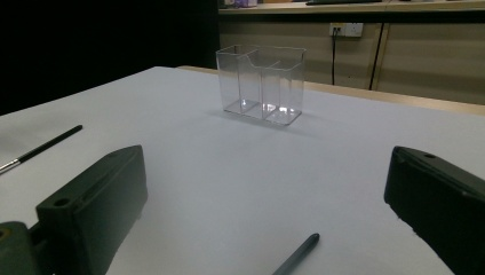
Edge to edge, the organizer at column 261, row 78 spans 130 mm.
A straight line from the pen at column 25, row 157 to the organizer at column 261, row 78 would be 346 mm long.
